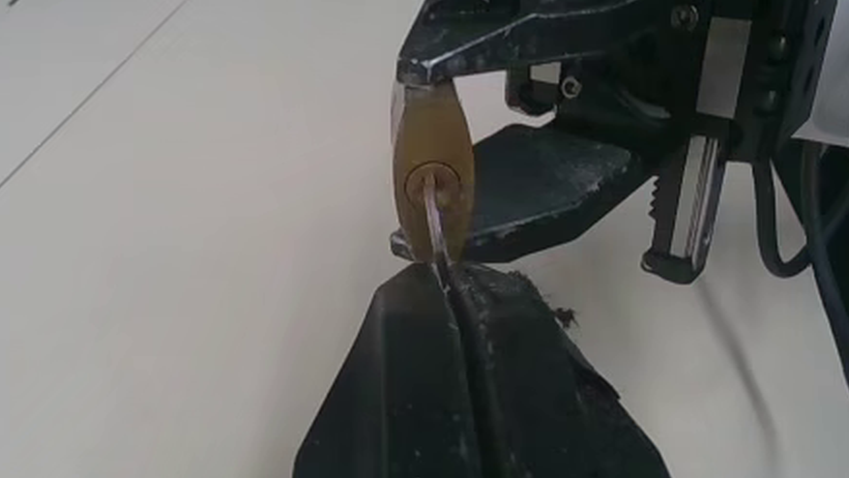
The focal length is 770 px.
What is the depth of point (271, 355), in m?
0.278
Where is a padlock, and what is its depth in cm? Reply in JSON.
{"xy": [432, 151], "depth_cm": 10.2}
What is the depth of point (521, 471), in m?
0.061
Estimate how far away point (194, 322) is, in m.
0.289
